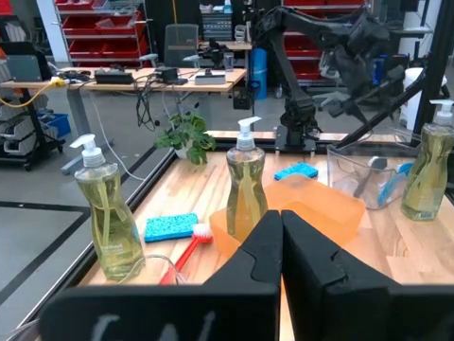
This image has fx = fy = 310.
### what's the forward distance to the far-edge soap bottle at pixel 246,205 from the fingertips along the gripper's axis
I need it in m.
Estimated 0.351 m.

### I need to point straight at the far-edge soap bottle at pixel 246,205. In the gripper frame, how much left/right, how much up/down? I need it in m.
It's 0.024 m left and 0.161 m down.

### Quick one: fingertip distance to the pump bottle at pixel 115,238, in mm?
Roughly 447 mm.

